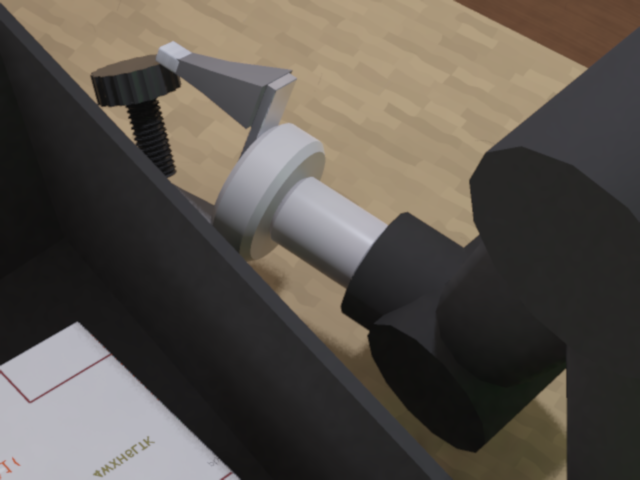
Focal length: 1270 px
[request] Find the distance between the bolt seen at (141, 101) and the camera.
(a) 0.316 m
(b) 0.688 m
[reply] (b) 0.688 m
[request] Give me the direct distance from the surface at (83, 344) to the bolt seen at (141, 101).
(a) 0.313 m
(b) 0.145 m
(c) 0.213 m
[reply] (b) 0.145 m
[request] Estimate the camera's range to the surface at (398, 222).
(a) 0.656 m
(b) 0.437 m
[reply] (a) 0.656 m
